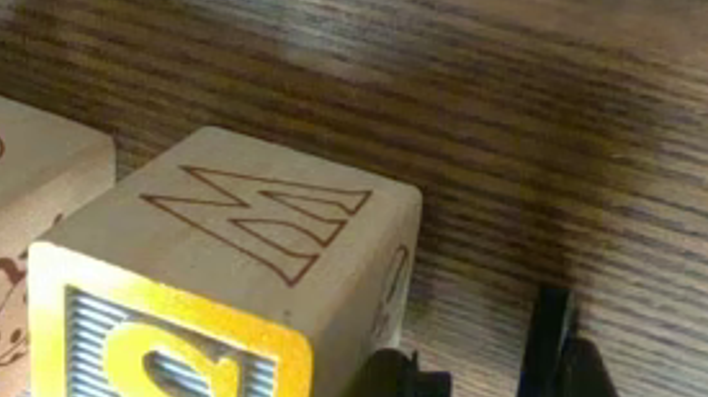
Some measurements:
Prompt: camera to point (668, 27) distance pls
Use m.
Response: Its depth is about 0.082 m.

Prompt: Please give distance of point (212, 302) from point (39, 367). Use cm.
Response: Around 2.5 cm, point to point.

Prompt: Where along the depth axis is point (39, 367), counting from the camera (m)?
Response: It's 0.092 m away.

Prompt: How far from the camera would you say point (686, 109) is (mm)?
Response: The depth is 85 mm.

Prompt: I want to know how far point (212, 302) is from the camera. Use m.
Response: I'd estimate 0.079 m.

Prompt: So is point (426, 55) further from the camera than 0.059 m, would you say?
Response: Yes

